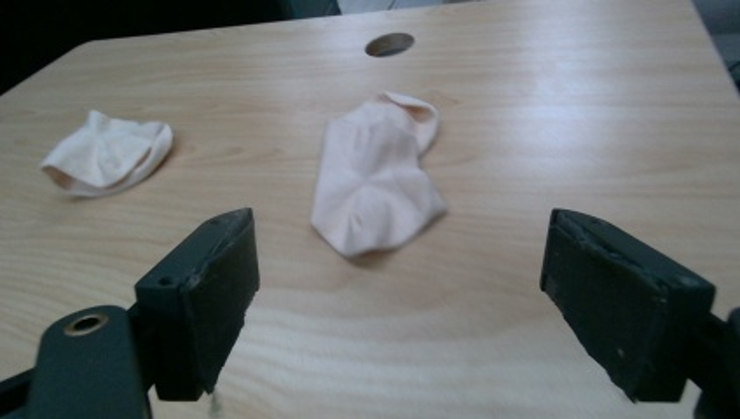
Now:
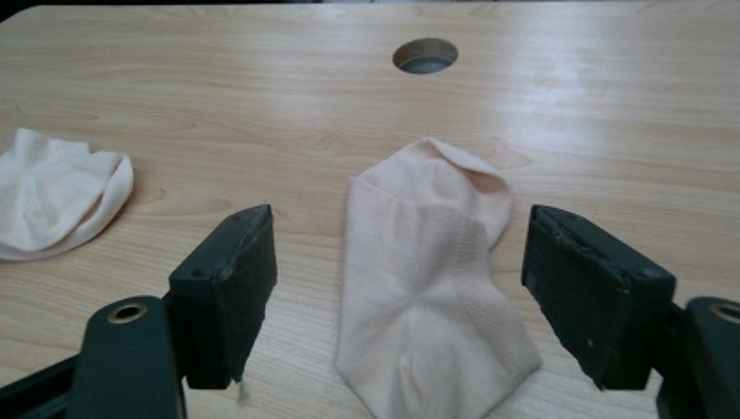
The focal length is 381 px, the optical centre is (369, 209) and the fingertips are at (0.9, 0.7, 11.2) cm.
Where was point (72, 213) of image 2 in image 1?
[130, 161]
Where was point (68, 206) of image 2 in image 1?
[128, 156]
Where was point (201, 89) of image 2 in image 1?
[220, 83]
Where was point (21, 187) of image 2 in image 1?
[95, 146]
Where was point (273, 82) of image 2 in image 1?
[273, 73]
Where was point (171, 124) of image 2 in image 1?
[198, 107]
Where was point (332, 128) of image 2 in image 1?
[317, 97]
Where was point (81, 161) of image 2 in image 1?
[134, 129]
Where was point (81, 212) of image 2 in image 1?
[136, 159]
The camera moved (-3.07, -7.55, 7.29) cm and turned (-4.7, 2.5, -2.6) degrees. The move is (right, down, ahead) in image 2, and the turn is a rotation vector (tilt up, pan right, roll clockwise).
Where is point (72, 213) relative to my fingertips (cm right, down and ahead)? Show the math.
Same point in image 1: (130, 161)
Lens distortion: small
Without the rotation = (130, 161) rotated by (4.7, -2.5, 2.6) degrees = (106, 115)
Shift in y = 115 - 213 = -98 px
Pixels from centre = 115 - 209 = -94 px
Depth = (focal length * move down - pixels from centre * move ahead) / shift = (381 * (-7.55) - (-94) * 7.29) / (-98) = (-2876.55 - (-685.26)) / (-98) = -2191.29 / (-98) = 22.4 cm
Right of the camera ≈ -17.7 cm
Down from the camera ≈ 0.3 cm
Offset = (right, down, depth) - fingertips = (-17.7, 0.3, 22.4) - (0.9, 0.7, 11.2) = (-18.6, -0.4, 11.2) cm
Between the fingers? no
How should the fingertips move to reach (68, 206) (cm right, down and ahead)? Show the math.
Same point in image 1: (128, 156)
Lens distortion: small
Without the rotation = (128, 156) rotated by (4.7, -2.5, 2.6) degrees = (103, 110)
Shift in y = 110 - 206 = -96 px
Pixels from centre = 110 - 209 = -99 px
Depth = (focal length * move down - pixels from centre * move ahead) / shift = (381 * (-7.55) - (-99) * 7.29) / (-96) = (-2876.55 - (-721.71)) / (-96) = -2154.84 / (-96) = 22.4 cm
Right of the camera ≈ -17.9 cm
Down from the camera ≈ -0.1 cm
Offset = (right, down, depth) - fingertips = (-17.9, -0.1, 22.4) - (0.9, 0.7, 11.2) = (-18.8, -0.8, 11.2) cm
Between the fingers? no
